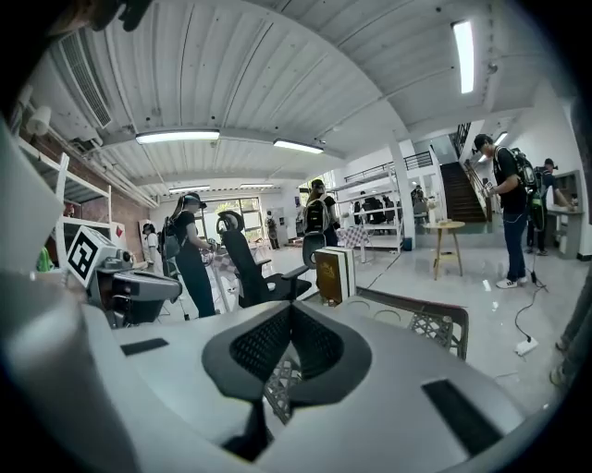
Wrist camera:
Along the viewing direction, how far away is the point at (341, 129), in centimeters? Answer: 247.9
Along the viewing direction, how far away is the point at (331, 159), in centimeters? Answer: 385.1
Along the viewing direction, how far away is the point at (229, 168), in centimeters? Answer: 352.7
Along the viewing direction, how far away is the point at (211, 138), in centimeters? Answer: 166.2
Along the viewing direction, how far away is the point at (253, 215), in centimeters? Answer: 460.6
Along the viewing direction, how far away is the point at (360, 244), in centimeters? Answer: 247.3
